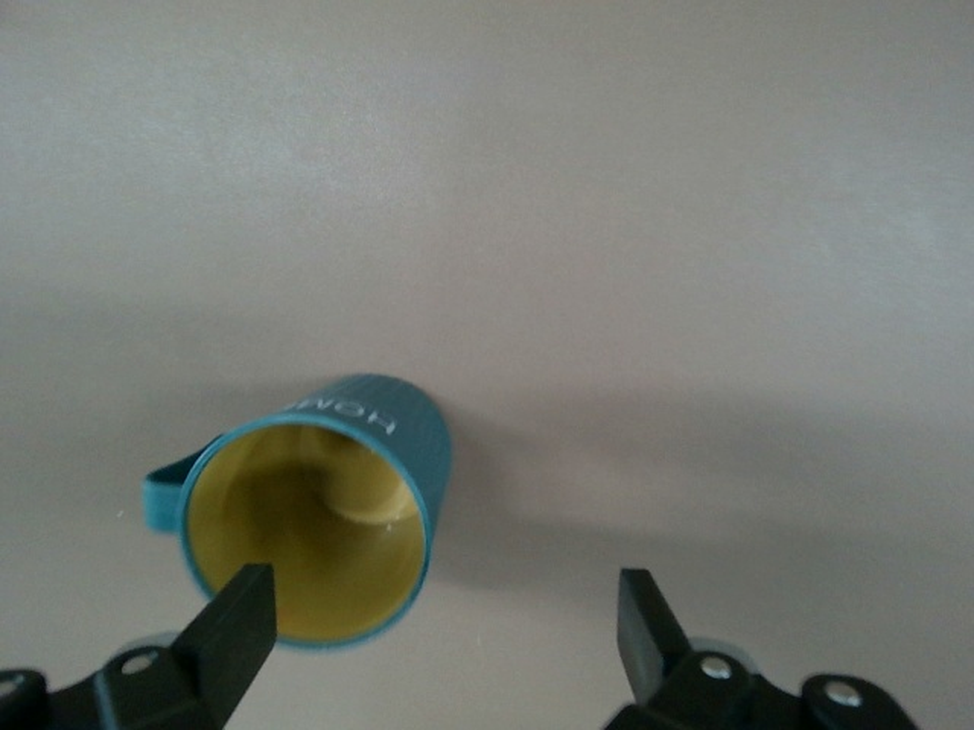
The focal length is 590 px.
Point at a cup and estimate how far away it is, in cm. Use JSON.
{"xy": [323, 490], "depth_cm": 28.8}
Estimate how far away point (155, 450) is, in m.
0.290
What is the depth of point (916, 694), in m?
0.290
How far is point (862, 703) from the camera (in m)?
0.092
